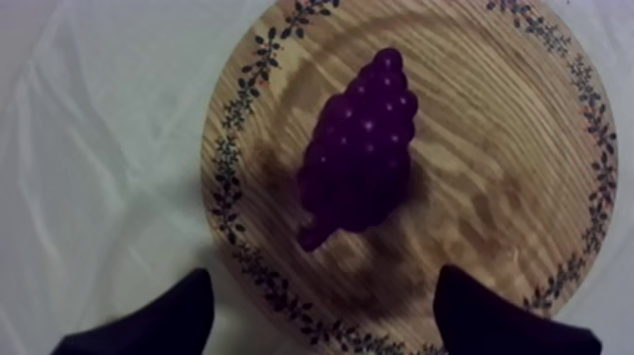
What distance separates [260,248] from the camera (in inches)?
11.17

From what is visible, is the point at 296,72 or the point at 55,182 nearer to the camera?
the point at 296,72

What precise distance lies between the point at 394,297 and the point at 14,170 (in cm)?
45.4

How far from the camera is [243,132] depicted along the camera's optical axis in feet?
0.902

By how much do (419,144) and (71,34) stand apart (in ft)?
1.195

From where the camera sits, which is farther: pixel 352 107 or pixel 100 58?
pixel 100 58

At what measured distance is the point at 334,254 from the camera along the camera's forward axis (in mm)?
275

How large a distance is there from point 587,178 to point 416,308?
0.571 feet

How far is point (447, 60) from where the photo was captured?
0.806ft

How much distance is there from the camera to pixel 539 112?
0.235 m

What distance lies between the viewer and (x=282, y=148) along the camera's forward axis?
27.4cm

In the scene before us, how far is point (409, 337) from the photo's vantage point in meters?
0.271

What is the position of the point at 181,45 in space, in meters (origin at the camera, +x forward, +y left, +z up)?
(0.286, 0.117, 0.117)

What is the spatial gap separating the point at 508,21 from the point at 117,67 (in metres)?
0.344

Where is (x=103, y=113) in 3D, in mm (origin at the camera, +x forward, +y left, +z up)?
(306, 206, 65)

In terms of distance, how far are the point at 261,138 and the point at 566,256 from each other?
0.263 meters

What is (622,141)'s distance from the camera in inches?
8.78

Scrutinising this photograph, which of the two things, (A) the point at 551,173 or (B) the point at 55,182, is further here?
(B) the point at 55,182

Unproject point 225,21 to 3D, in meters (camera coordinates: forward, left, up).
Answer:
(0.277, 0.076, 0.133)

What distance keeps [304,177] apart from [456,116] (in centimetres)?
12.1

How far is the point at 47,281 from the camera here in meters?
0.342
